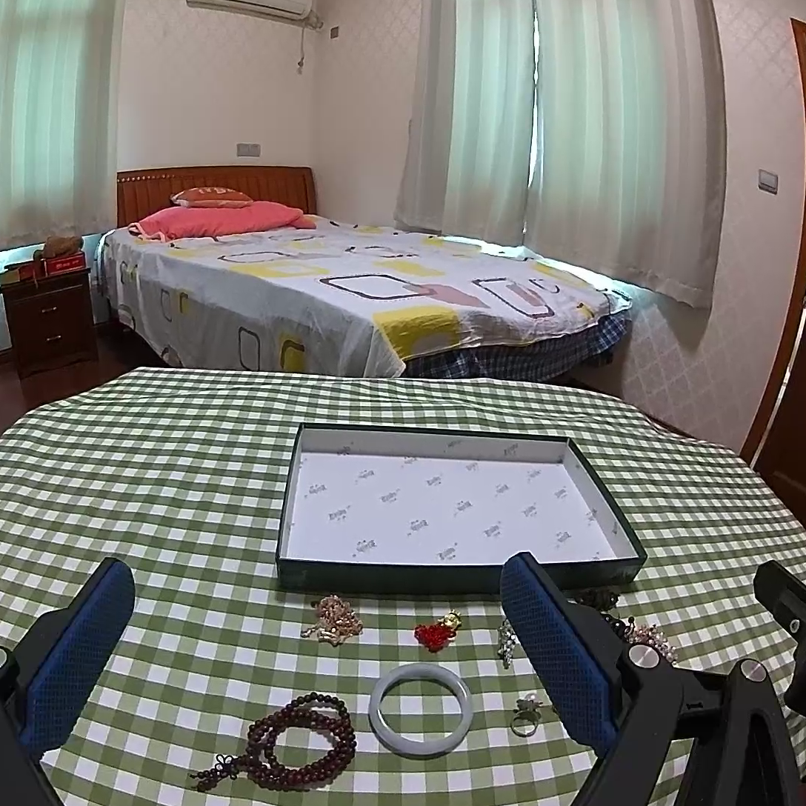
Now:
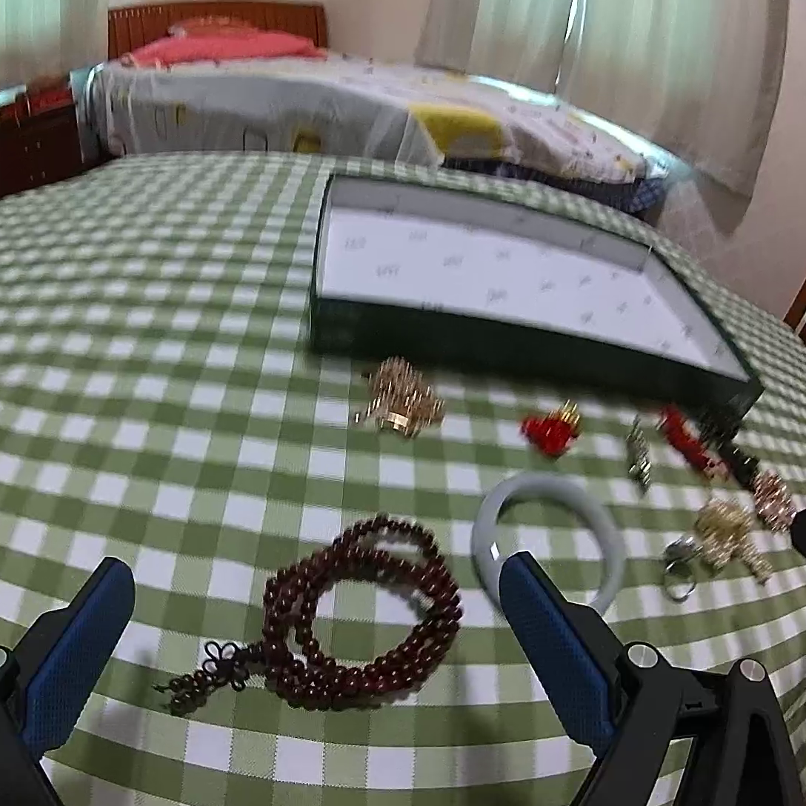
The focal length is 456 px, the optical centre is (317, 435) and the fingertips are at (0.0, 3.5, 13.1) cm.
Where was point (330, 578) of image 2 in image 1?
[283, 726]
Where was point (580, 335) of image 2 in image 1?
[471, 564]
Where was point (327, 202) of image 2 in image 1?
[297, 447]
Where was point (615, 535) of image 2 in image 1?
[469, 698]
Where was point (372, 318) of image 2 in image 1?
[319, 569]
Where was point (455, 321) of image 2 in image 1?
[375, 568]
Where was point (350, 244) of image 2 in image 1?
[313, 490]
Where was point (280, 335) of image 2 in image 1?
[260, 575]
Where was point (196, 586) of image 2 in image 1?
[211, 728]
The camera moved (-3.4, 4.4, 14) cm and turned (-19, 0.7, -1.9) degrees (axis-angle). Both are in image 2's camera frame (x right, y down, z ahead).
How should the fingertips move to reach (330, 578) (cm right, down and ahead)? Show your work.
Match in image 1: (283, 726)
Lens distortion: too large to triangulate
Estimated depth ~ 15.5 cm
Right of the camera ~ 0.5 cm
Down from the camera ~ 5.1 cm
Offset = (right, down, depth) - fingertips = (0.5, 5.1, 15.5) - (0.0, 3.5, 13.1) = (0.5, 1.6, 2.4) cm
If I closed now, would that point be between the fingertips? no
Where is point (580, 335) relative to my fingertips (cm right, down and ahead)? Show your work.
Match in image 1: (471, 564)
Lens distortion: too large to triangulate
Estimated depth ~ 20.4 cm
Right of the camera ~ 13.7 cm
Down from the camera ~ -5.2 cm
Offset = (right, down, depth) - fingertips = (13.7, -5.2, 20.4) - (0.0, 3.5, 13.1) = (13.7, -8.7, 7.3) cm
If I closed now, would that point be between the fingertips? no
